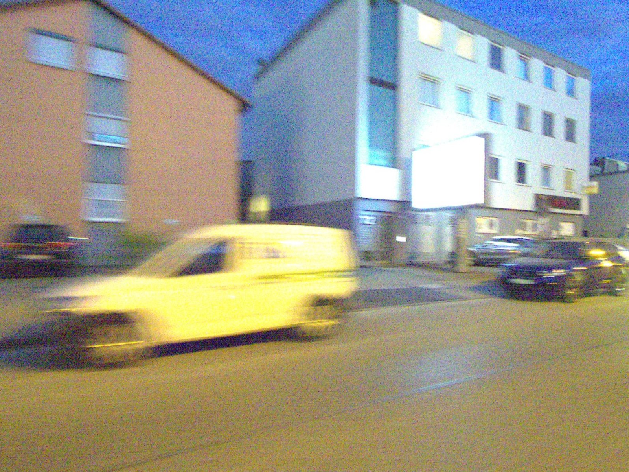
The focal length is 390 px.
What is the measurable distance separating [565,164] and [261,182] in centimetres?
2116

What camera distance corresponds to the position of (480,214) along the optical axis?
73.0ft

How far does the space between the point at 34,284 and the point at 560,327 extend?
1236 cm

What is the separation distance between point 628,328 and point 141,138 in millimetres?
17575

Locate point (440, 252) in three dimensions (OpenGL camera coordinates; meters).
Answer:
(6.74, -0.85, -20.64)

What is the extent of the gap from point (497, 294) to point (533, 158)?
16822 millimetres

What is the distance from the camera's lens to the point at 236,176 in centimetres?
1912

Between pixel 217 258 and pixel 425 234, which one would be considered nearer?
pixel 217 258

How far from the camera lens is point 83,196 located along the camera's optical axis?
16.0m

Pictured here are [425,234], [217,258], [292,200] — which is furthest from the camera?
[292,200]

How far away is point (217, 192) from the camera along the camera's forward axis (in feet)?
61.3

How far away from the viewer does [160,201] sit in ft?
57.2

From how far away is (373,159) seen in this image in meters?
18.3

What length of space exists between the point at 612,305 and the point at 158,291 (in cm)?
1037

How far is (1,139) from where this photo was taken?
1466cm

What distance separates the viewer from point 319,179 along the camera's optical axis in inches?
833

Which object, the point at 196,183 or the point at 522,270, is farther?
the point at 196,183

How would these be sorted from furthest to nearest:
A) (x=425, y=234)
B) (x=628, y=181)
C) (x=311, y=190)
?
(x=628, y=181), (x=311, y=190), (x=425, y=234)

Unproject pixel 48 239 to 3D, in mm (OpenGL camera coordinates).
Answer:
(-7905, -92, -11591)

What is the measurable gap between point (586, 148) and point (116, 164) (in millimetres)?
30219

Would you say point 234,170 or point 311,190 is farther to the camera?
point 311,190

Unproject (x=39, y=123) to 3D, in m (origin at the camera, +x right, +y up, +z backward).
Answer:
(-10.72, 4.20, -15.23)

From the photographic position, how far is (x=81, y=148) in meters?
15.9
